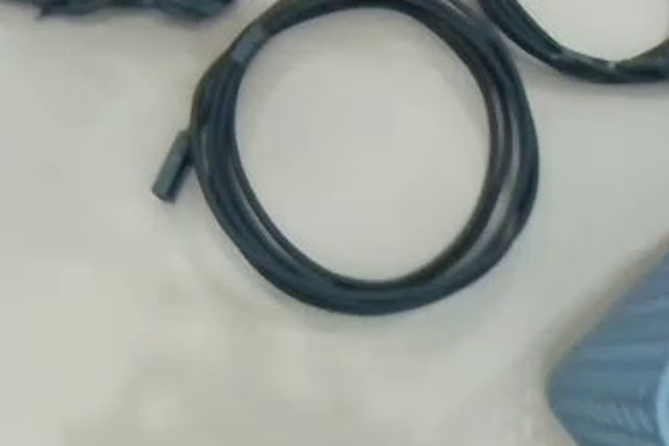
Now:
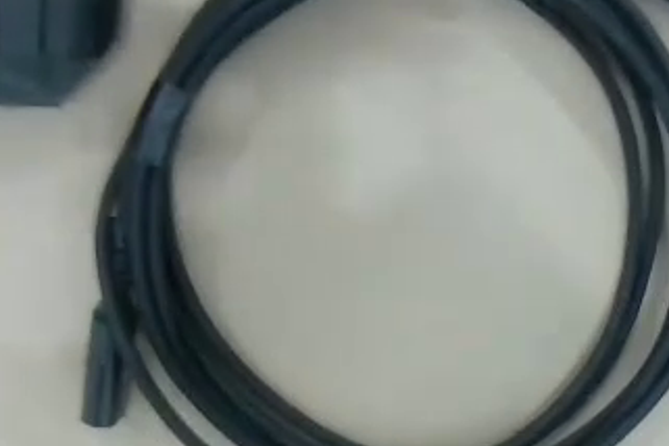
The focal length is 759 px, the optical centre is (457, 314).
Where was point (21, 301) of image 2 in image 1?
[127, 130]
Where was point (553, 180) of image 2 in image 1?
[447, 134]
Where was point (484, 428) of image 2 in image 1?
[384, 270]
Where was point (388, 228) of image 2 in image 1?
[351, 138]
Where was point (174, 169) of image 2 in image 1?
[241, 80]
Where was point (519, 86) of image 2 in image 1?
[437, 81]
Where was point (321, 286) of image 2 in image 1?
[307, 161]
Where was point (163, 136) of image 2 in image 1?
[247, 52]
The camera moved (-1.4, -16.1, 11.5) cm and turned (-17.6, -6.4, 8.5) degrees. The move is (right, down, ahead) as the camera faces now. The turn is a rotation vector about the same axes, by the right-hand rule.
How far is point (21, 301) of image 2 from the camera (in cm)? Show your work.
Match in image 1: (127, 130)
Lens distortion: too large to triangulate
Estimated depth ≈ 19.4 cm
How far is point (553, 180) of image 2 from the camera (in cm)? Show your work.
Match in image 1: (447, 134)
Lens distortion: small
Without the rotation = (447, 134) rotated by (17.6, 6.4, -8.5) degrees = (488, -144)
Disparity in y = -144 − 180 = -324 px
Pixels from centre = -144 − 314 = -458 px
Depth = (focal length × move down − pixels from centre × move ahead) ÷ disparity = (759 × (-16.1) − (-458) × 11.5) ÷ (-324) = (-12219.9 − (-5267)) ÷ (-324) = -6952.9 ÷ (-324) = 21.5 cm
